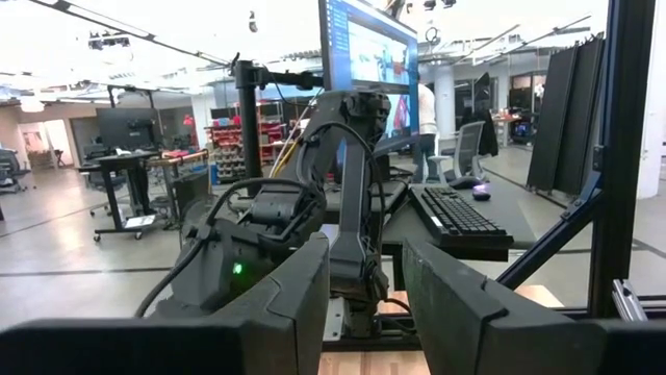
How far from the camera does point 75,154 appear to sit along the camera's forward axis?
526.5 centimetres

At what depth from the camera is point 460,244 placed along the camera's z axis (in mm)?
728

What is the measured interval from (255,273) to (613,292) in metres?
0.495

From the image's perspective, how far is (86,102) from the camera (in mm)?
5080

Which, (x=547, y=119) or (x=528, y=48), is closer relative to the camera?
(x=547, y=119)

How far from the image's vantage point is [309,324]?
0.242ft

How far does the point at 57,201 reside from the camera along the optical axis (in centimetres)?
517.4

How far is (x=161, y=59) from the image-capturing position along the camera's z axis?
196.44 inches

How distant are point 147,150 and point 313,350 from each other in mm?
4428

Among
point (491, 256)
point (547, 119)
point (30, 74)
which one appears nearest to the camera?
point (491, 256)

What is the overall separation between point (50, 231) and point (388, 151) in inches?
203.01

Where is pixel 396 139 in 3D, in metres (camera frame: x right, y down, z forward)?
(0.195, -0.165, 1.076)

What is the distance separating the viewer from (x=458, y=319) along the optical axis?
0.222 feet

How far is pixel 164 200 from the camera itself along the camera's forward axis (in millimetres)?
4185

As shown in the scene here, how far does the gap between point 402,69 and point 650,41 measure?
28.92 inches

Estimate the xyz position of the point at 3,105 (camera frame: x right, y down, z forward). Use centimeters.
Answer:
(-492.3, -125.7, 494.7)

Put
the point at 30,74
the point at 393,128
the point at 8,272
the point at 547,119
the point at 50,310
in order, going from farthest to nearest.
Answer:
the point at 30,74 > the point at 547,119 > the point at 8,272 > the point at 50,310 > the point at 393,128

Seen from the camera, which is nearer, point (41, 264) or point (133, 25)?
point (41, 264)

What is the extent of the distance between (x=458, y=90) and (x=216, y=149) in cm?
364.5

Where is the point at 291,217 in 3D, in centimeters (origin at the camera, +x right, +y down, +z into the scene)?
(-4.9, 2.9, 37.6)

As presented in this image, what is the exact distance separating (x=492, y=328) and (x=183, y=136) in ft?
18.179

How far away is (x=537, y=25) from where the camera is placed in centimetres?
489.3
